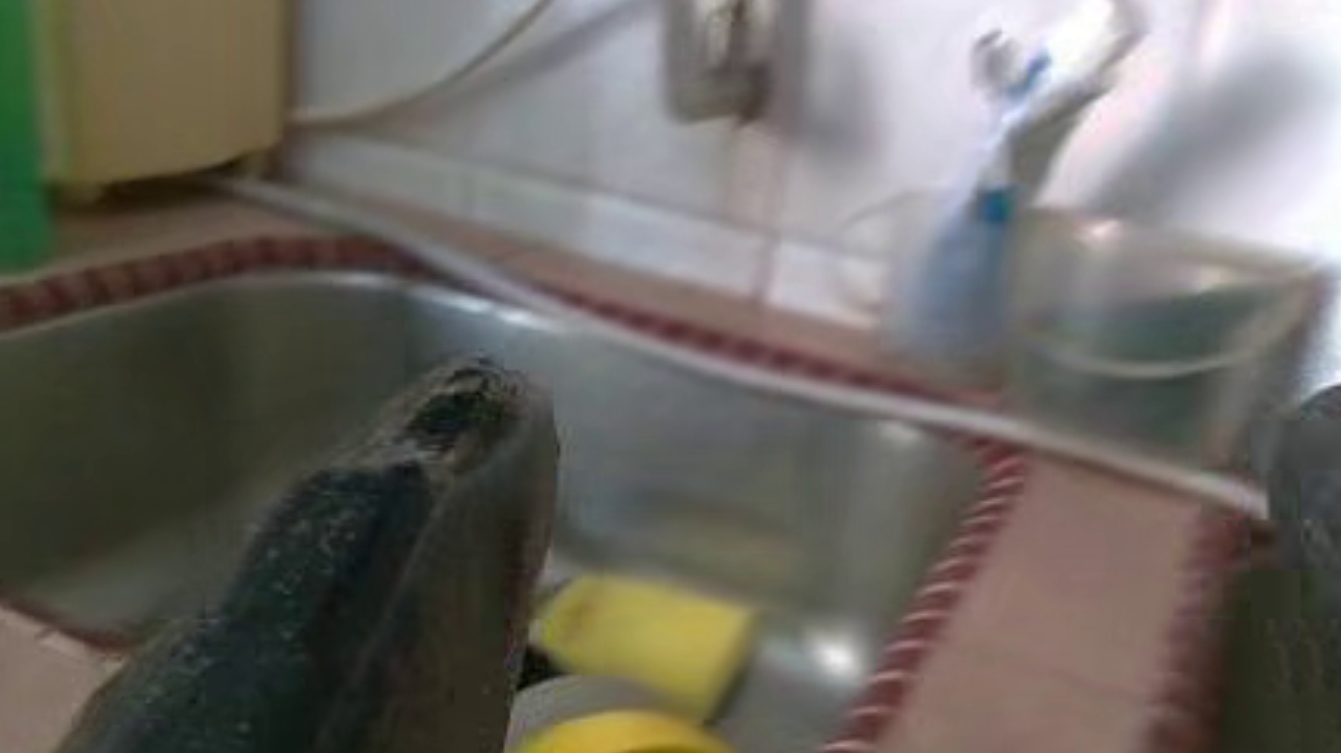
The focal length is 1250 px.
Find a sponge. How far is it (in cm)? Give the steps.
Pixel: (682, 642)
Edges: (553, 598), (738, 670)
Apparent size = sqrt((738 - 553)^2 + (670 - 598)^2) = 199 px
True size ≈ 9.6 cm
Distance = focal length * true size / apparent size = 1250 * 9.6 / 199 = 60.3 cm
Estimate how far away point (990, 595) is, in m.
0.398
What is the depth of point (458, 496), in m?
0.079
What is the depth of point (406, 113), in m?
0.721
